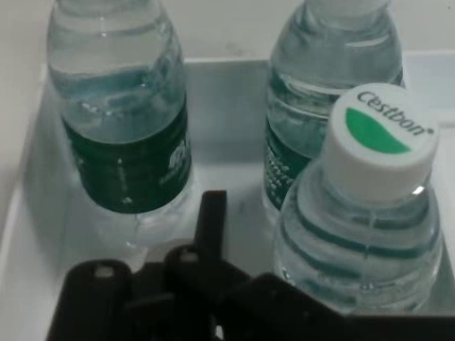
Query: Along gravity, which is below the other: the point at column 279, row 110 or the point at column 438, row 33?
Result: The point at column 438, row 33 is lower.
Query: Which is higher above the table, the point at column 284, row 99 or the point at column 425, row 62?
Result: The point at column 284, row 99 is higher.
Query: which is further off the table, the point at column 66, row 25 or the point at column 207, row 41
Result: It's the point at column 66, row 25.
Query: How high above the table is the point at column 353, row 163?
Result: It's 18 cm up.
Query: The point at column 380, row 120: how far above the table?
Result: Its height is 19 cm.
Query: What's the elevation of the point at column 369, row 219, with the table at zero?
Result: It's 16 cm up.
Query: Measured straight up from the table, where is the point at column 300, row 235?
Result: It's 14 cm up.
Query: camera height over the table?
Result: It's 33 cm up.
